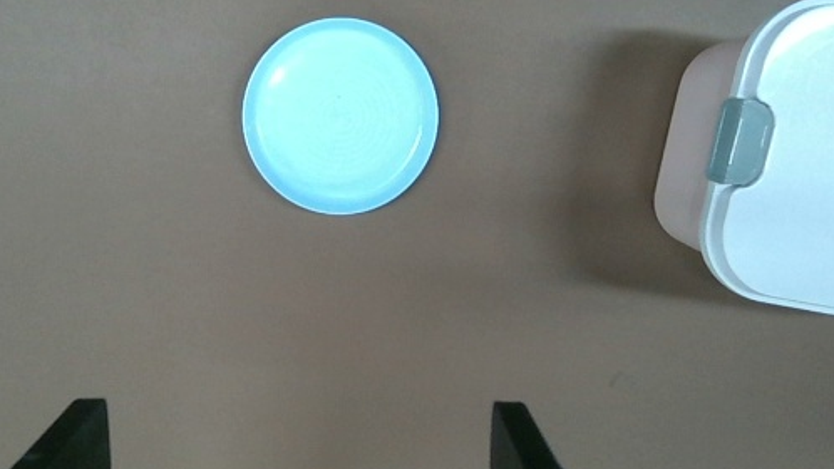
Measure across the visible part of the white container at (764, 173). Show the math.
Physical size ~ 21.2 cm
Edge pixels: (762, 25), (762, 300)
Size in the image = 300 - 25 = 275 px
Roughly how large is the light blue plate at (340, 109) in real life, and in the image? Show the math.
Physical size ~ 18.4 cm
Edge pixels: (340, 19), (340, 213)
Size in the image = 213 - 19 = 194 px
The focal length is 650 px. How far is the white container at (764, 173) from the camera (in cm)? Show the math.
Depth = focal length * physical size / size in the image = 650 * 21.2 / 275 = 50.1 cm
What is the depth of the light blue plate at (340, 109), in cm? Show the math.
Depth = focal length * physical size / size in the image = 650 * 18.4 / 194 = 61.6 cm
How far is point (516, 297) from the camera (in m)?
0.661
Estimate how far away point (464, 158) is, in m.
0.641
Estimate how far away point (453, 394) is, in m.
0.675
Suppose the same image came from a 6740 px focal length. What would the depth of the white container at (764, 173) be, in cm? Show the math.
Depth = focal length * physical size / size in the image = 6740 * 21.2 / 275 = 519.6 cm
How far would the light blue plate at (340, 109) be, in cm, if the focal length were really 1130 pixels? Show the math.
Depth = focal length * physical size / size in the image = 1130 * 18.4 / 194 = 107.2 cm
